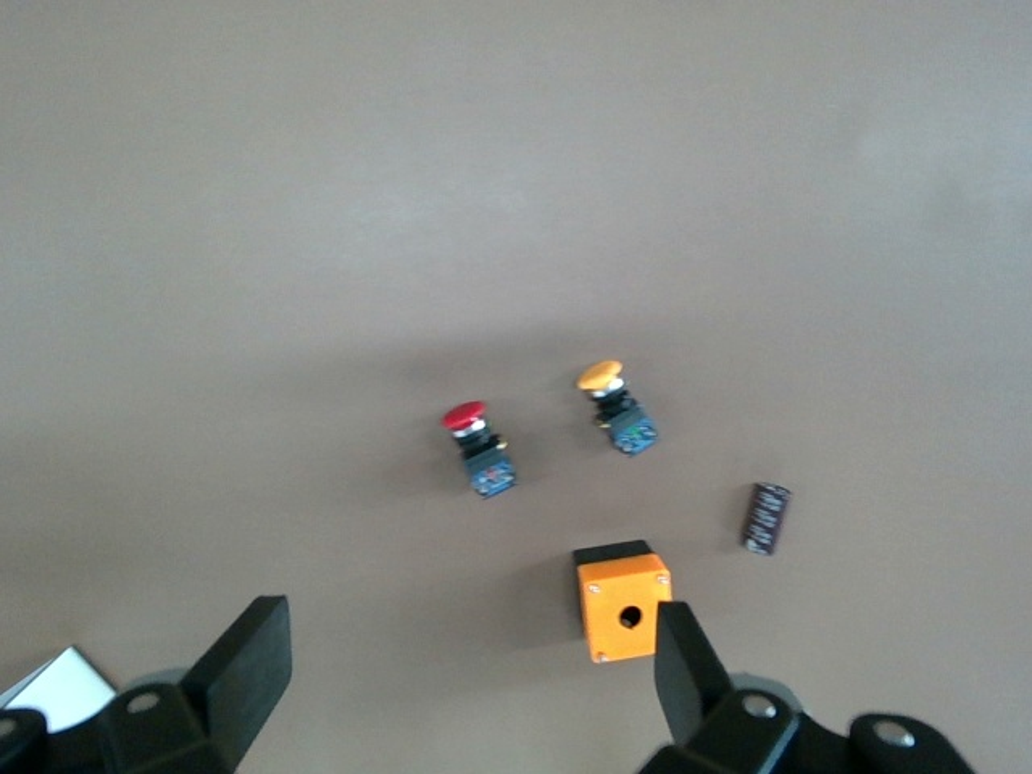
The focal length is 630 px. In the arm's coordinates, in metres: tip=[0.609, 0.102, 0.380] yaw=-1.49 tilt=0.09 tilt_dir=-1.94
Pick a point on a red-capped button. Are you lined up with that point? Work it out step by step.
Red-capped button: pixel (463, 415)
Spot straight below the gripper: (467, 390)
Error right in the picture ≈ -0.003 m
Error up in the picture ≈ -0.018 m
Picture right, in the arm's axes = (cos(yaw), sin(yaw)) = (cos(-1.49), sin(-1.49)) = (0.081, -0.997)
Picture up, in the arm's axes = (-sin(yaw), cos(yaw)) = (0.997, 0.081)
Move = error right × picture right + error up × picture up = -0.003 × (0.081, -0.997) + (-0.018) × (0.997, 0.081) = (-0.018, 0.002) m
Goal = tip + move = (0.609, 0.102) + (-0.018, 0.002) = (0.591, 0.104) m
Length of the move = √((-0.018)² + 0.002²) = 0.018 m
Lined up (within 0.02 m)? 0.018 < 0.02, so yes
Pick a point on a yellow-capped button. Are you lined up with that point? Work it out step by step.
Yellow-capped button: pixel (603, 371)
Spot straight below the gripper: (467, 390)
Error right in the picture ≈ 0.116 m
Error up in the picture ≈ 0.017 m
Picture right, in the arm's axes = (cos(yaw), sin(yaw)) = (cos(-1.49), sin(-1.49)) = (0.081, -0.997)
Picture up, in the arm's axes = (-sin(yaw), cos(yaw)) = (0.997, 0.081)
Move = error right × picture right + error up × picture up = 0.116 × (0.081, -0.997) + 0.017 × (0.997, 0.081) = (0.026, -0.114) m
Goal = tip + move = (0.609, 0.102) + (0.026, -0.114) = (0.635, -0.012) m
Length of the move = √(0.026² + (-0.114)²) = 0.117 m
Lined up (within 0.02 m)? 0.117 ≥ 0.02, so no
